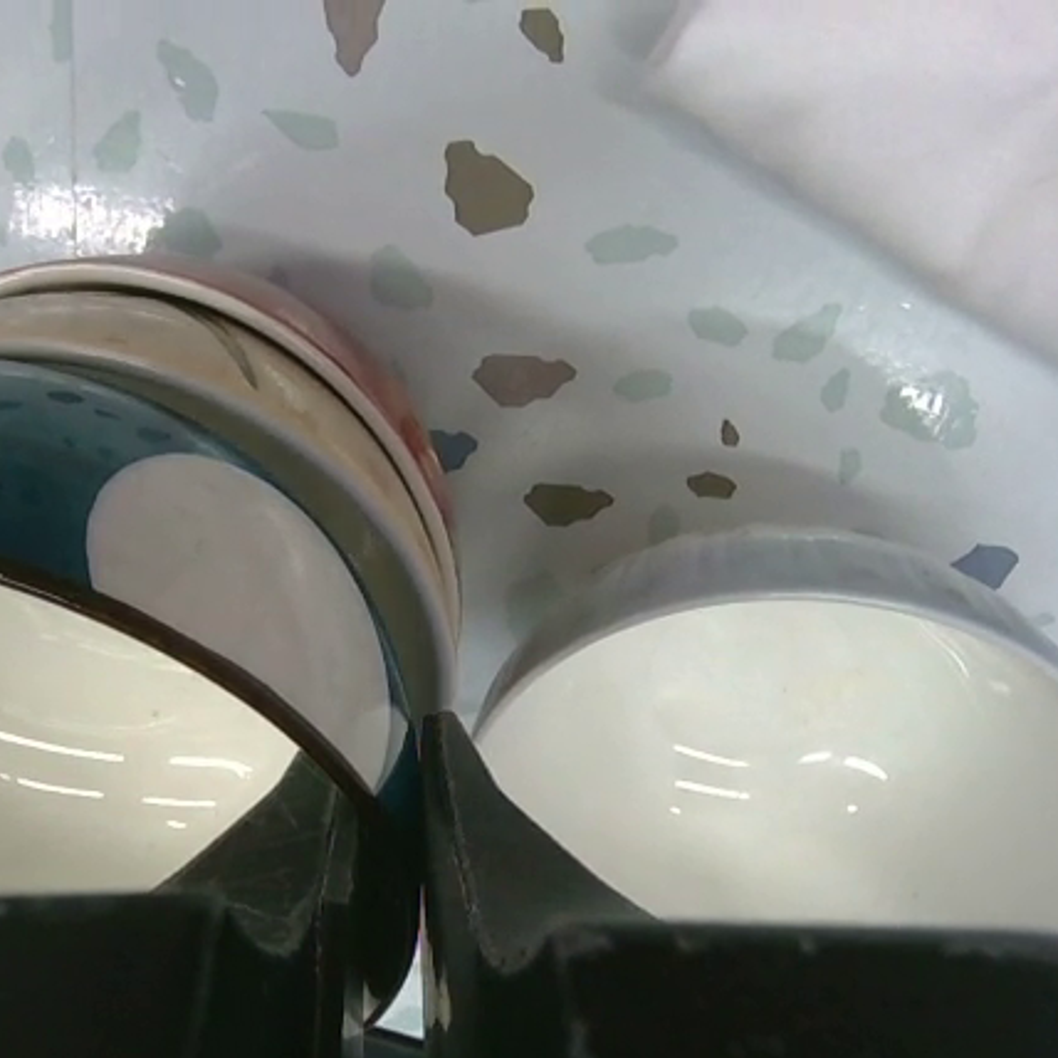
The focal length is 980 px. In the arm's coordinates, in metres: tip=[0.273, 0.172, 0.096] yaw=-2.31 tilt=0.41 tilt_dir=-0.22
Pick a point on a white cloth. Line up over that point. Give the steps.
White cloth: pixel (985, 134)
Going straight down, the gripper lands at: (477, 499)
Gap right in the picture ≈ 0.077 m
Gap up in the picture ≈ 0.080 m
Picture right, in the arm's axes = (cos(yaw), sin(yaw)) = (cos(-2.31), sin(-2.31)) = (-0.674, -0.739)
Picture up, in the arm's axes = (-sin(yaw), cos(yaw)) = (0.739, -0.674)
Move = gap right × picture right + gap up × picture up = 0.077 × (-0.674, -0.739) + 0.080 × (0.739, -0.674) = (0.007, -0.111) m
Target = tip + move = (0.273, 0.172) + (0.007, -0.111) = (0.280, 0.061) m
Length of the move = √(0.007² + (-0.111)²) = 0.111 m
Lined up already (within 0.02 m)? 0.111 ≥ 0.02, so no
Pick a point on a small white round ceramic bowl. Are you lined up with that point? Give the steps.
Small white round ceramic bowl: pixel (770, 727)
Going straight down, the gripper lands at: (477, 499)
Gap right in the picture ≈ 0.073 m
Gap up in the picture ≈ -0.052 m
Picture right, in the arm's axes = (cos(yaw), sin(yaw)) = (cos(-2.31), sin(-2.31)) = (-0.674, -0.739)
Picture up, in the arm's axes = (-sin(yaw), cos(yaw)) = (0.739, -0.674)
Move = gap right × picture right + gap up × picture up = 0.073 × (-0.674, -0.739) + (-0.052) × (0.739, -0.674) = (-0.088, -0.019) m
Target = tip + move = (0.273, 0.172) + (-0.088, -0.019) = (0.185, 0.153) m
Length of the move = √((-0.088)² + (-0.019)²) = 0.090 m
Lined up (within 0.02 m)? 0.090 ≥ 0.02, so no
